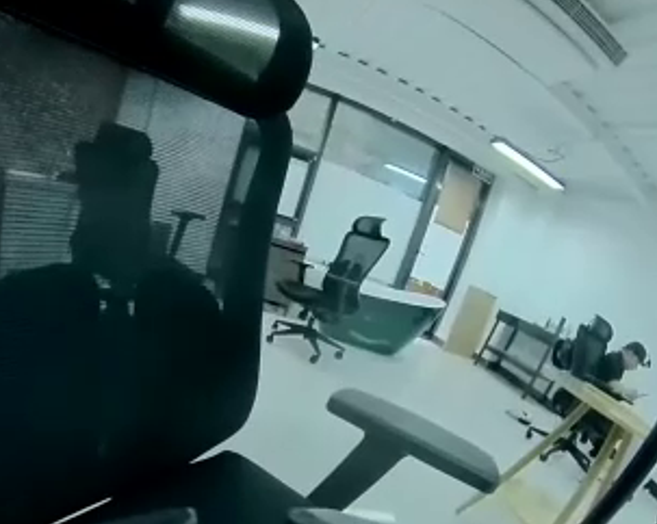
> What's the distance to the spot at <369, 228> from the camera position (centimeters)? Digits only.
407
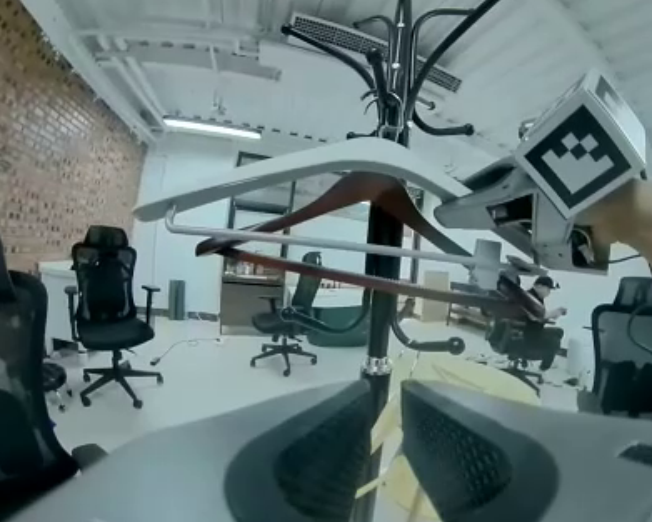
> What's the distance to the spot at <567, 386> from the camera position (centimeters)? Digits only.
248
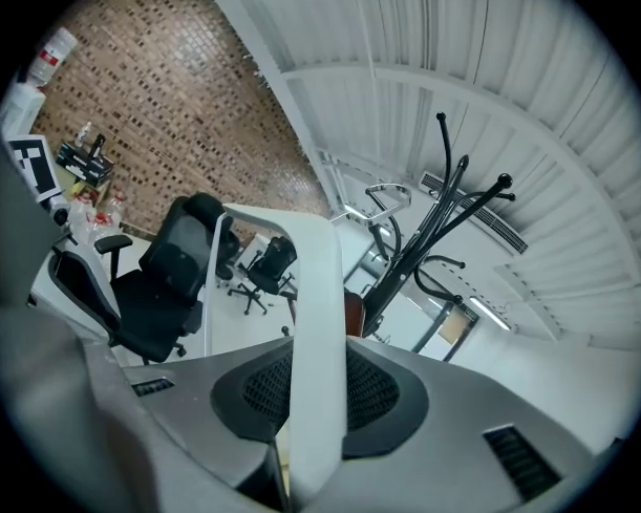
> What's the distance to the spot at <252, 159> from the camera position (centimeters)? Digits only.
287
